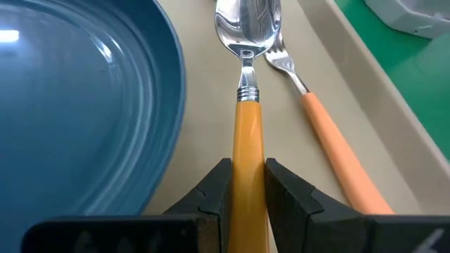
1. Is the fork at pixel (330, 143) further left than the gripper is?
no
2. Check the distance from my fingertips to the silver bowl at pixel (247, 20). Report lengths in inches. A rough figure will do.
3 inches
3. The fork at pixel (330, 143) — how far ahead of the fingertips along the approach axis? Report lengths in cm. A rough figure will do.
5 centimeters
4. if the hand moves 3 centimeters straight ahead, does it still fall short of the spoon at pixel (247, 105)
no
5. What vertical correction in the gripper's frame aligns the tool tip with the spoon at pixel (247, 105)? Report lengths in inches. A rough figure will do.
1 inch up
